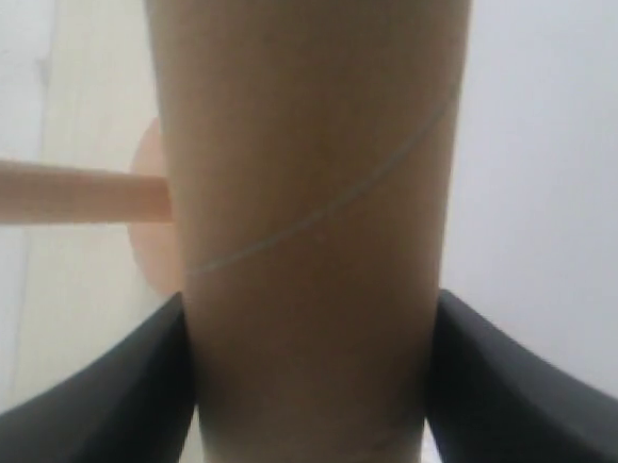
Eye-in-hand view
Estimate how far from the lens point (450, 456) is. In m, please. Round it.
Looks like 0.10m.
depth of point (529, 361)
In m, please. Round it.
About 0.09m from the camera.
How far does the brown tube seen at (312, 172) lie from the point of view of this shot (m)? Round it.
It's roughly 0.08m from the lens.
How far back from the lens is point (58, 170) (m)? Round it.
Maybe 0.23m.
camera to point (397, 134) distance pls
In m, please. Round it.
It's 0.08m away.
In terms of depth, which comes first from the camera: point (101, 246) or point (175, 159)?
Closer: point (175, 159)
Depth estimate for point (49, 31), please. In m, please. Round it.
It's roughly 0.45m from the lens.
